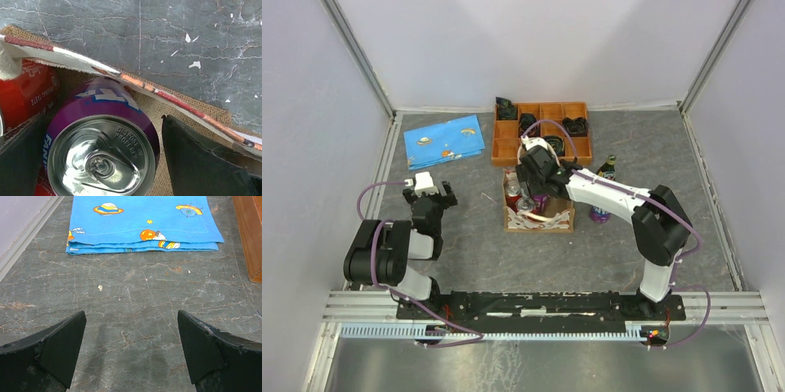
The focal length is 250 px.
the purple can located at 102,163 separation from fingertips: 0.032 m.
